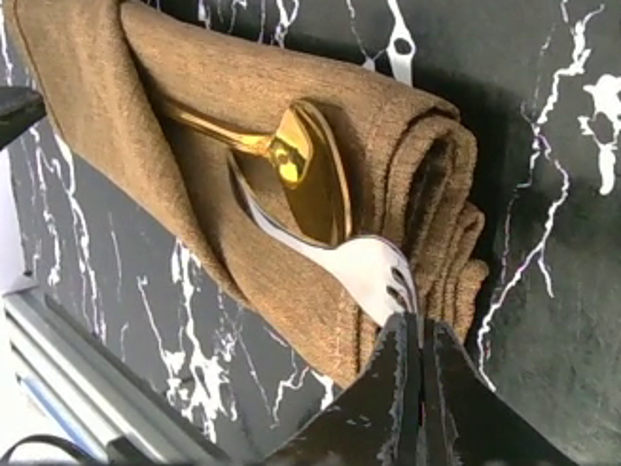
<question>How far would I have to move to get from point (322, 442) to point (228, 451) in a straight line?
A) 2.8 inches B) 5.6 inches C) 11.2 inches</question>
<answer>C</answer>
<question>please estimate depth for point (67, 48)
A) 21.3 inches B) 7.5 inches C) 12.6 inches</question>
<answer>C</answer>
<question>which one is more distant point (322, 442) or point (517, 80)
A) point (322, 442) B) point (517, 80)</question>
<answer>B</answer>
<question>Tell which is farther away: point (406, 444) or point (55, 430).
A) point (55, 430) B) point (406, 444)</question>
<answer>A</answer>
